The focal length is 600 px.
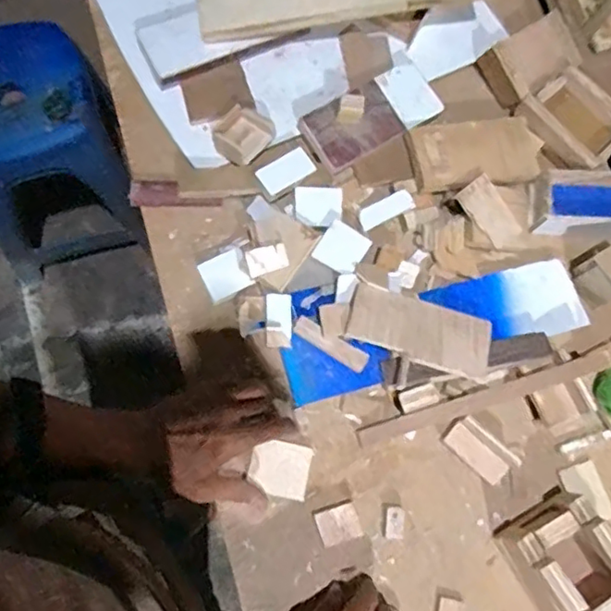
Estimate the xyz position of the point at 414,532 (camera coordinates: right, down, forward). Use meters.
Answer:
(0.106, 0.225, 0.603)

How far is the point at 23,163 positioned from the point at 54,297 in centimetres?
41.1

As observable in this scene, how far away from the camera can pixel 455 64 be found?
2.309ft

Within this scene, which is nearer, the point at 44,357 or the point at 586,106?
the point at 586,106

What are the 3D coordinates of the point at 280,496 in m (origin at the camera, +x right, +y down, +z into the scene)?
(-0.025, 0.187, 0.586)

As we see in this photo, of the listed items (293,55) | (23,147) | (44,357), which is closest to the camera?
(293,55)

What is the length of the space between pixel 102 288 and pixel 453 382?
92.2 centimetres

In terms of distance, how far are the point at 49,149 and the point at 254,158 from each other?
0.494m

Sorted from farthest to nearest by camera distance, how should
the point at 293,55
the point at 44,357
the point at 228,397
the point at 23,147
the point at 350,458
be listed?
the point at 44,357, the point at 23,147, the point at 293,55, the point at 350,458, the point at 228,397

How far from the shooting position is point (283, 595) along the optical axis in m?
0.578

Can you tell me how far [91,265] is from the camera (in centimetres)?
131.1

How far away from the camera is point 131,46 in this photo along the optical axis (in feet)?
2.109

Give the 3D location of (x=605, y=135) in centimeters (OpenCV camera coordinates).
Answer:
(33.1, -18.8, 70.3)

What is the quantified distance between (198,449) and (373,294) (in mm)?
229

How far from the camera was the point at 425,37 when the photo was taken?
2.319 ft

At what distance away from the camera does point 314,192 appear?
643 millimetres

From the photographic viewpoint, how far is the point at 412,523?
1.983ft

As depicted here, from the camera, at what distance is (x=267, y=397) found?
562 millimetres

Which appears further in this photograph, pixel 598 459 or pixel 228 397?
pixel 598 459

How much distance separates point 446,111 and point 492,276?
201 millimetres

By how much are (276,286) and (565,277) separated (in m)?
0.309

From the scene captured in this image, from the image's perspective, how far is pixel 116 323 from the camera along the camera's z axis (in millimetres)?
1324

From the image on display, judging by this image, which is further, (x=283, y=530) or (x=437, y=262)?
(x=437, y=262)
